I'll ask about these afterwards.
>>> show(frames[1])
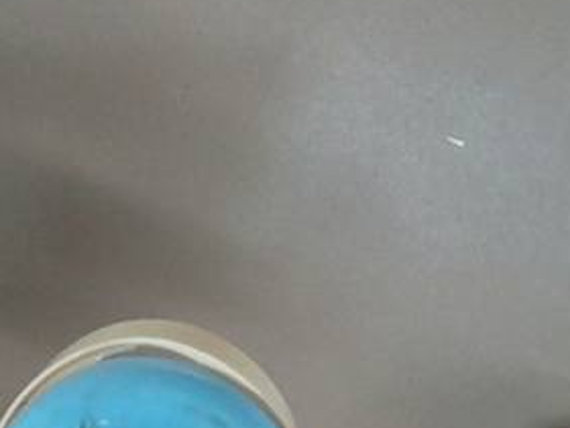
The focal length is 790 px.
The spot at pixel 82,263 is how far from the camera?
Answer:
The depth is 11.9 inches.
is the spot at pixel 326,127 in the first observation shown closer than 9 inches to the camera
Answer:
No.
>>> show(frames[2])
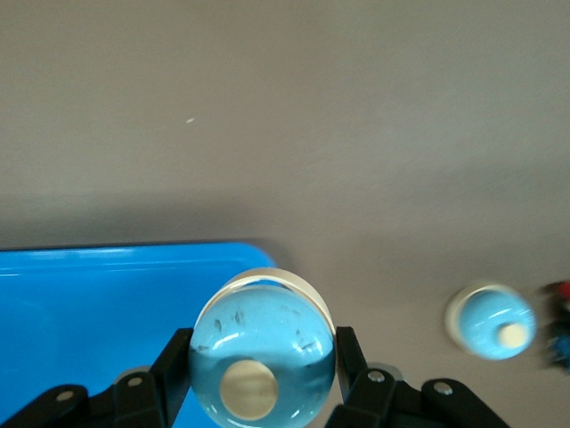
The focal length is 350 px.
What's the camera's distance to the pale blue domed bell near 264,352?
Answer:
Maybe 4.6 inches.
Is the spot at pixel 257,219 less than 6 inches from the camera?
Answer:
No.
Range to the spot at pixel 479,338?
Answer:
Roughly 11.1 inches from the viewpoint.
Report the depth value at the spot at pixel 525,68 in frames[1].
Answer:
Somewhere near 12.0 inches.
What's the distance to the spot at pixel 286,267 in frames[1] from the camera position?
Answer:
The depth is 12.1 inches.
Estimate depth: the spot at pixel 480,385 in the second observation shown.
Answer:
The camera is 12.5 inches from the spot at pixel 480,385 in the second observation shown.
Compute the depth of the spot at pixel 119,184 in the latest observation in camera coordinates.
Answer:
Approximately 11.6 inches.
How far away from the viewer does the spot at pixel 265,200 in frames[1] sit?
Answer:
Somewhere near 11.9 inches.
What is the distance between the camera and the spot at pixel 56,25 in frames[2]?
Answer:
11.1 inches from the camera.
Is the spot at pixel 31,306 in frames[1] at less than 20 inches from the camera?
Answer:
Yes.
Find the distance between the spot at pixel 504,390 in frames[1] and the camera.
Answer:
The depth is 12.6 inches.
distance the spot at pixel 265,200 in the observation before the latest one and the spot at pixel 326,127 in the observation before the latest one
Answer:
That's roughly 1.4 inches.
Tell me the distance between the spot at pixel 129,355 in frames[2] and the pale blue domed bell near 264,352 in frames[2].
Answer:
The distance is about 9.4 inches.
